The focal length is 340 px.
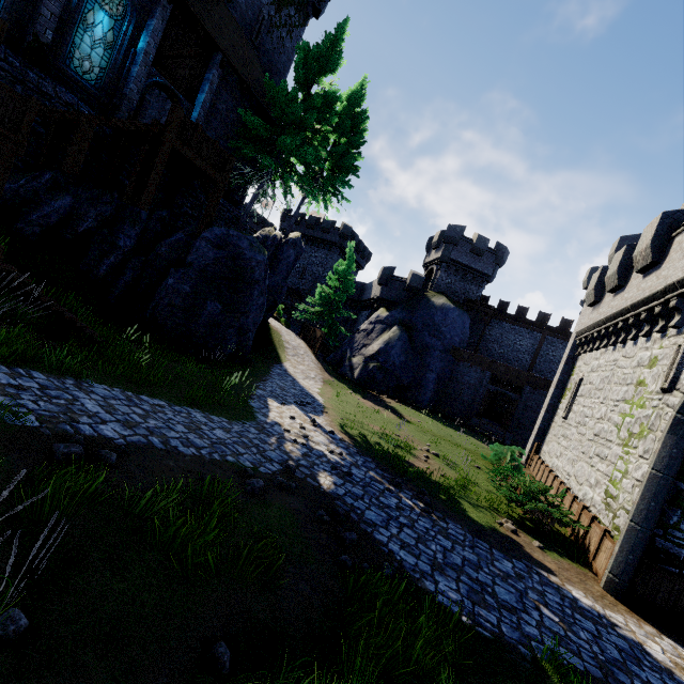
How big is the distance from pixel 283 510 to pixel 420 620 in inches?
105

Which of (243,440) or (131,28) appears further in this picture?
(131,28)

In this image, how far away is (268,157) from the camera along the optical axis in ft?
53.9

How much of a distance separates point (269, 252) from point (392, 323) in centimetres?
1415

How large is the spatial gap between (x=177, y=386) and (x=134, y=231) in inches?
314

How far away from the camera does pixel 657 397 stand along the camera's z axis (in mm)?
9633

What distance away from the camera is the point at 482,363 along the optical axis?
28828 mm

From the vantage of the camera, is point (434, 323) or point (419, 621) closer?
point (419, 621)

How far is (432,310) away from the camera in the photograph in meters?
31.5

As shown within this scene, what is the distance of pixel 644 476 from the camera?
27.3ft

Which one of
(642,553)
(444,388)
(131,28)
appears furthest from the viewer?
(444,388)

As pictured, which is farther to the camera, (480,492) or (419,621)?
(480,492)

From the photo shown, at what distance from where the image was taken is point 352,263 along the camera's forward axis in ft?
106

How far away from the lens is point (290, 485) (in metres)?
7.13

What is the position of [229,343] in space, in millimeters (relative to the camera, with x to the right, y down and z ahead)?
(-5651, 80, 17141)

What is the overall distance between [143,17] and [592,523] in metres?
24.0

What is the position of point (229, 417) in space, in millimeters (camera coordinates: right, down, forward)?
(-3248, 2170, 9852)

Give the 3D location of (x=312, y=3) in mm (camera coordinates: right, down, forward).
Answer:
(-2064, -23753, 24016)

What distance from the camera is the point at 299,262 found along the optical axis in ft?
162

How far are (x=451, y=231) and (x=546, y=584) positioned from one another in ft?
102

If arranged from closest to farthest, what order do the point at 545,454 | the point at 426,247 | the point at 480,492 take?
the point at 480,492 < the point at 545,454 < the point at 426,247

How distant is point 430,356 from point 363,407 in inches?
475

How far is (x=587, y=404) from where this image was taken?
15.1m
